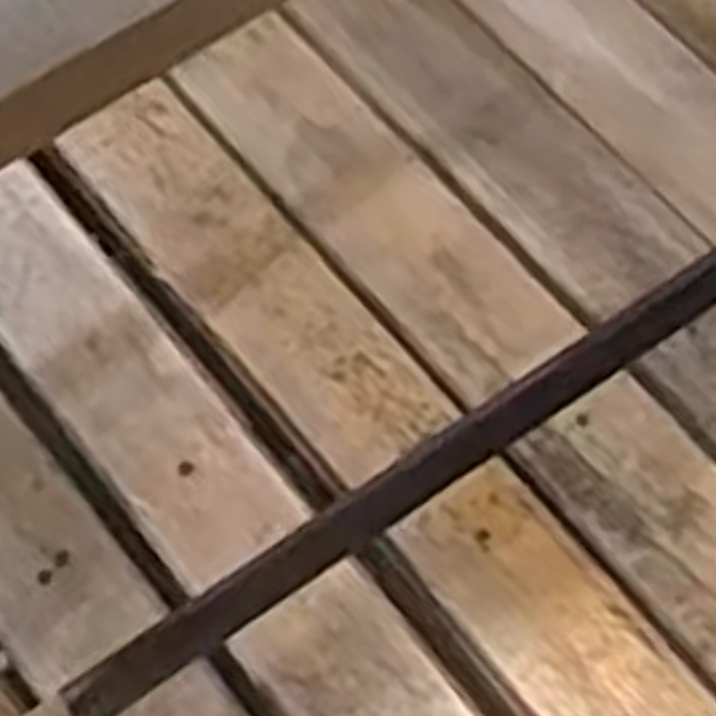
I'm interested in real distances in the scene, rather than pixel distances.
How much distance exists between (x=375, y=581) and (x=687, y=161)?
0.35 m

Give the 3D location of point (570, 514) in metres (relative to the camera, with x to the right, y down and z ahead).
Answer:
(0.127, 0.094, 0.923)

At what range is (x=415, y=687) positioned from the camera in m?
0.88

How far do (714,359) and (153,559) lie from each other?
0.37 meters

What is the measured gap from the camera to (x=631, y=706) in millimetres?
870

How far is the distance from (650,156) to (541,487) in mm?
254

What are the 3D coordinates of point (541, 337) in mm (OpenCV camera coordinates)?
(115, -13, 972)

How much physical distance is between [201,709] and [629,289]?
0.37m

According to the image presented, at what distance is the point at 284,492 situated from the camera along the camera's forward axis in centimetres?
93.9

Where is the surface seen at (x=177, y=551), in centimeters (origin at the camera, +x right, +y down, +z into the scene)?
(-10.8, 11.6, 94.0)

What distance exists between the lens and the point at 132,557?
96.1 cm

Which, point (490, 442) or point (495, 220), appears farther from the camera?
point (495, 220)

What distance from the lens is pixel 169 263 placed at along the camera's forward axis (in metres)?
1.03

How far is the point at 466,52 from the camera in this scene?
1.07m

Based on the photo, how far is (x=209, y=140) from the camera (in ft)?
3.47

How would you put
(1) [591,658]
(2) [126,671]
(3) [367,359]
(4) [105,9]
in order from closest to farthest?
(4) [105,9] < (2) [126,671] < (1) [591,658] < (3) [367,359]

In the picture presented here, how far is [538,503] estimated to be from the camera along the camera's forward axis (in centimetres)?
92.7

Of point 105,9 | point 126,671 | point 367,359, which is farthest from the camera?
point 367,359

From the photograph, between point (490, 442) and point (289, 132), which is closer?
point (490, 442)

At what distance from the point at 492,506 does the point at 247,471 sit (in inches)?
5.91

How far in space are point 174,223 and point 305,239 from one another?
92 mm

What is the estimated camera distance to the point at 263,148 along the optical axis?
3.467ft

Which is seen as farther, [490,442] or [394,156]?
[394,156]
